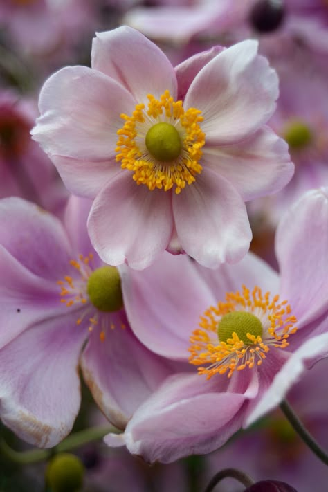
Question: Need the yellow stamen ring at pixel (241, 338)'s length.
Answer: 2.7 centimetres.

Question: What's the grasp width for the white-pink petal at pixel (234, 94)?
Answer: 2.5 centimetres.

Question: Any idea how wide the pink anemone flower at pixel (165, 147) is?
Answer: 5.8 centimetres.

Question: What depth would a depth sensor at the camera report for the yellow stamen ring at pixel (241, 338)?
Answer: 25.4 centimetres.

